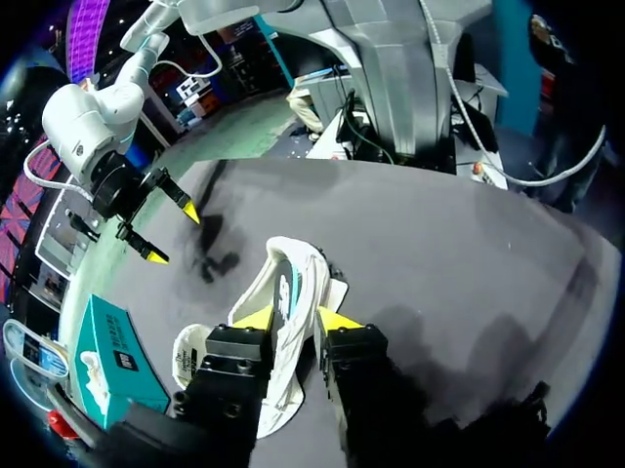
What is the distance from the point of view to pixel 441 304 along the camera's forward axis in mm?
213

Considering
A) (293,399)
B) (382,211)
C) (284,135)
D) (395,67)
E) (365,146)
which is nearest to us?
(293,399)

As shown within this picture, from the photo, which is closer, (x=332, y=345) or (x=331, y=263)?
(x=332, y=345)

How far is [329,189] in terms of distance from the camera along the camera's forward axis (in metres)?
0.392

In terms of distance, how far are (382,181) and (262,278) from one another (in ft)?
0.885

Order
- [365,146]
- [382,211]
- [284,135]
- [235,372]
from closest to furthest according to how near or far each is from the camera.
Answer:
[235,372]
[382,211]
[365,146]
[284,135]

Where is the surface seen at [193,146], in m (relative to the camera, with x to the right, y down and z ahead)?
(-2.265, -1.760, 3.495)

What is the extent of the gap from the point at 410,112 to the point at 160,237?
0.888 m

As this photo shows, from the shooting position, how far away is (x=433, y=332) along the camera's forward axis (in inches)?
7.86

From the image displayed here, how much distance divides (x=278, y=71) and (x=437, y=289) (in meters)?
4.764

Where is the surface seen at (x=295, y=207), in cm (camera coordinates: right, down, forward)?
(-2.0, -5.1, 39.8)

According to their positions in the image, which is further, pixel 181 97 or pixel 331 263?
pixel 181 97

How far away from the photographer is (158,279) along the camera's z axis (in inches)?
17.67

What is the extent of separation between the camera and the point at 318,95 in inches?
39.66

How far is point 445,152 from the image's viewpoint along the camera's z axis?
602mm

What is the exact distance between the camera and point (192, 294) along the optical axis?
0.374 metres

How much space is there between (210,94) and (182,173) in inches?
120.64

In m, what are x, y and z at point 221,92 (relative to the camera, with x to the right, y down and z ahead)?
(-2.198, -3.689, 4.140)

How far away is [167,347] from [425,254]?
51.9cm

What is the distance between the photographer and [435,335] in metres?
0.197

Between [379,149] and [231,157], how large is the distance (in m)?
2.138

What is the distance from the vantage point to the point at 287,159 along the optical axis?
1.653ft

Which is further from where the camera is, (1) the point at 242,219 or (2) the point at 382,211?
(1) the point at 242,219
